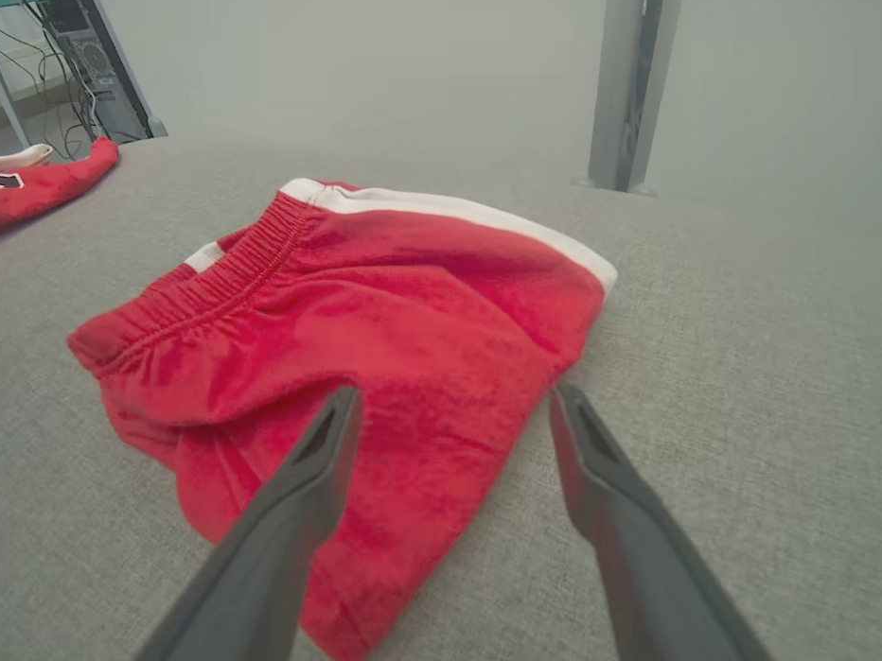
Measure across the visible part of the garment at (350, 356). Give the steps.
Actual size ≈ 15.1 cm
Edge pixels: (192, 524), (490, 208)
Size in pixels = √((490 - 192)² + (524 - 208)²) = 434 px
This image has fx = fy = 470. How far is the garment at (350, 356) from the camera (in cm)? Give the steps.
Distance = focal length · actual size / size in pixels = 470 · 15.1 / 434 = 16.4 cm
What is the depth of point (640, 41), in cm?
50.3
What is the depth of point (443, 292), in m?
0.168
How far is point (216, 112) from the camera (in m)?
0.925
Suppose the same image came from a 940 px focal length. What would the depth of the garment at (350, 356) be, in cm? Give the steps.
Distance = focal length · actual size / size in pixels = 940 · 15.1 / 434 = 32.7 cm
